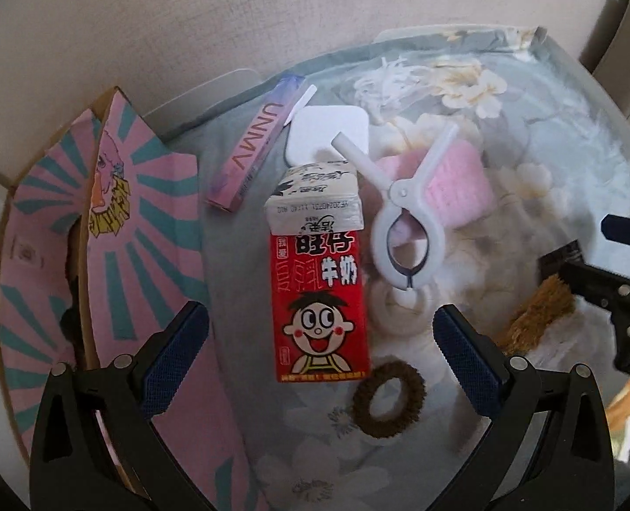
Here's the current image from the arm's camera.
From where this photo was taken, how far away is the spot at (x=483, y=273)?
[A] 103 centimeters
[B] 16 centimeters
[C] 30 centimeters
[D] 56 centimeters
[B]

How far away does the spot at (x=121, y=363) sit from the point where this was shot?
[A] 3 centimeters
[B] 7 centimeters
[B]

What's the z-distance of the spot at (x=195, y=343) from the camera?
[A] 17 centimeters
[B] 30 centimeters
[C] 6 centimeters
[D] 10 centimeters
[D]

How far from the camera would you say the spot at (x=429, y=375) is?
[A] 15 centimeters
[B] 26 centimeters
[A]

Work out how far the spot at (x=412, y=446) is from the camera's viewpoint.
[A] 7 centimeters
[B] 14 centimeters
[B]

